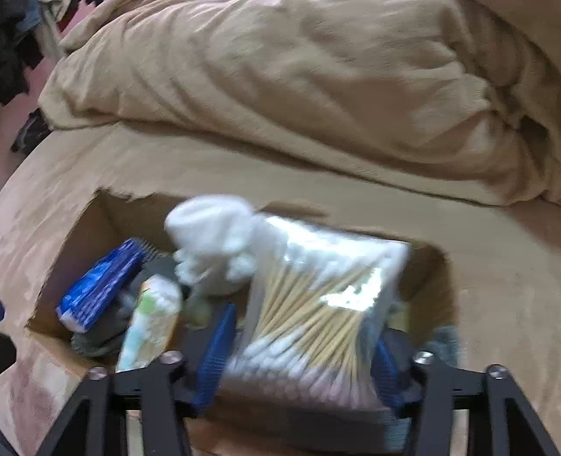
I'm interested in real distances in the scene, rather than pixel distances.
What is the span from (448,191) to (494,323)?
149 millimetres

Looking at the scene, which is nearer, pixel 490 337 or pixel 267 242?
pixel 267 242

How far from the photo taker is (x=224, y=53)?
0.240m

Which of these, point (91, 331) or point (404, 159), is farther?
point (404, 159)

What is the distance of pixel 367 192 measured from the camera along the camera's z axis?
255 millimetres

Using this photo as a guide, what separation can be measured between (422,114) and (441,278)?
0.158 metres

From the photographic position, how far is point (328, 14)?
191 mm

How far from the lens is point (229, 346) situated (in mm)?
94

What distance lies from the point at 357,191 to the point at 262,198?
9.4 centimetres

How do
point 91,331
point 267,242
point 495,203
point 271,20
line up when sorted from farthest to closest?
point 495,203 → point 271,20 → point 91,331 → point 267,242

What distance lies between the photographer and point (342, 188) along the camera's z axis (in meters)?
0.259

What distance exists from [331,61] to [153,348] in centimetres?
25.5

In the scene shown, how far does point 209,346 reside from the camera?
8.2 cm

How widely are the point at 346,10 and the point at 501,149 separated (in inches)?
8.89

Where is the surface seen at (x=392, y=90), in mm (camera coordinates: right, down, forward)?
(96, -121, 197)

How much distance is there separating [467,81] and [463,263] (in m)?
0.178

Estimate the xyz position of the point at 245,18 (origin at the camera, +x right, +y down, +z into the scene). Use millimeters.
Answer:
(-43, -234, 229)

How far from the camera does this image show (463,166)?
9.28 inches

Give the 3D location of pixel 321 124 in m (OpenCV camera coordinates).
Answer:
(0.039, -0.101, 0.245)

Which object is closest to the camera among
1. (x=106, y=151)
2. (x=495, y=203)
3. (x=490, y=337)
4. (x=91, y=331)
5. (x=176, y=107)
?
(x=91, y=331)

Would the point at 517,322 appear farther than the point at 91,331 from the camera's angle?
Yes

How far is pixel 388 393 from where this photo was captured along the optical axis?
67mm

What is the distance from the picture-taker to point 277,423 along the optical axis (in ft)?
0.432
